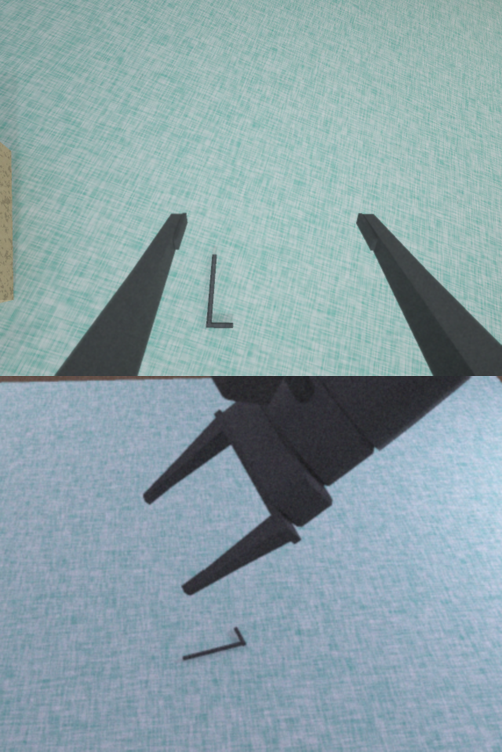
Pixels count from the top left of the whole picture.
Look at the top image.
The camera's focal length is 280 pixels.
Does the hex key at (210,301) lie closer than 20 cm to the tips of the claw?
yes

